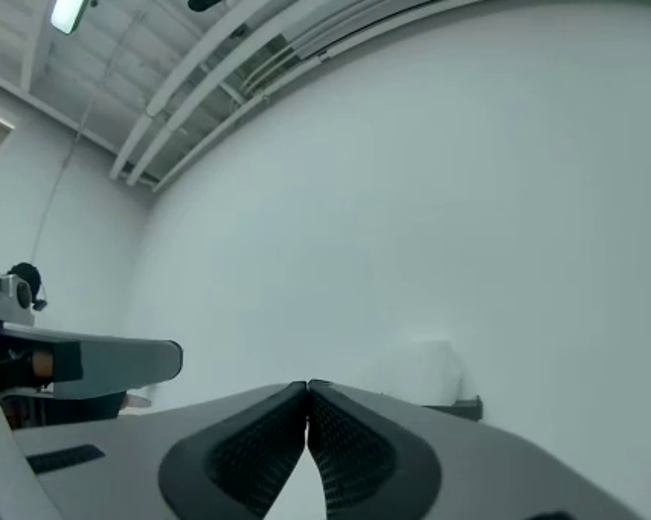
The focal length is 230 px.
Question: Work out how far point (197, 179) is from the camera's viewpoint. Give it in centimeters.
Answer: about 145.2 centimeters

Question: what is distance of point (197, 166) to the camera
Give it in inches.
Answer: about 62.1 inches

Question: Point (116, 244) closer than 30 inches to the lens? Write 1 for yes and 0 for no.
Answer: 0

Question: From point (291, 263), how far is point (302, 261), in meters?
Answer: about 0.041 meters

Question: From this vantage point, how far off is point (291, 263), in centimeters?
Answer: about 68.5 centimeters

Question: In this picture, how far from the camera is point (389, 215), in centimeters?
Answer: about 56.4 centimeters

